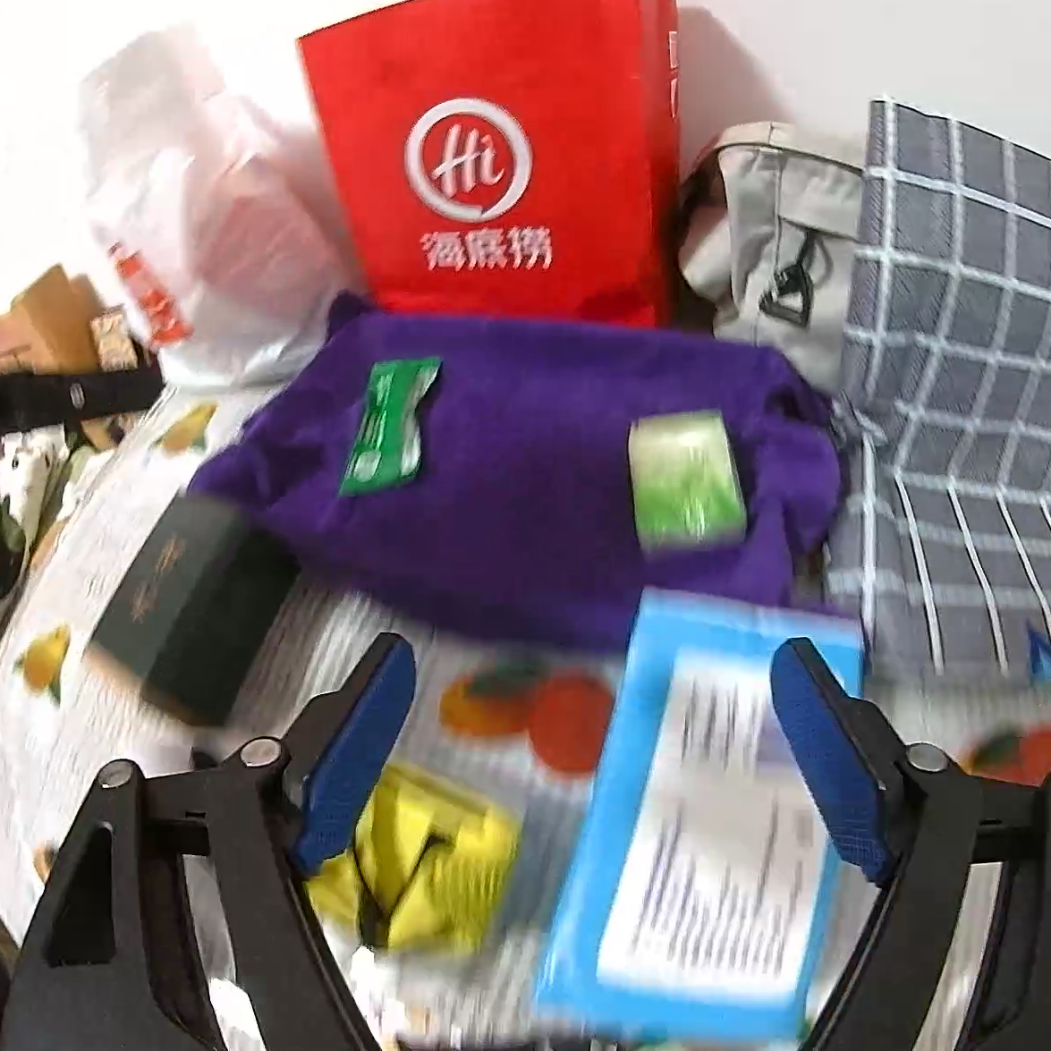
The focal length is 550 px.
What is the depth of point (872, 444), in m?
0.274
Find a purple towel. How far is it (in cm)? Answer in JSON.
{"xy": [511, 497], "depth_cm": 31.1}
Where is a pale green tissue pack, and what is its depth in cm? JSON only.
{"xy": [685, 478], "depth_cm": 27.8}
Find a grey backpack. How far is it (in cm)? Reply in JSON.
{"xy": [770, 245], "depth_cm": 30.9}
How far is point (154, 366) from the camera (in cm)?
14.9
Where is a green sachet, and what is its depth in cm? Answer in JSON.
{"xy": [390, 429], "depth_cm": 34.7}
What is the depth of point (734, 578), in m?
0.241
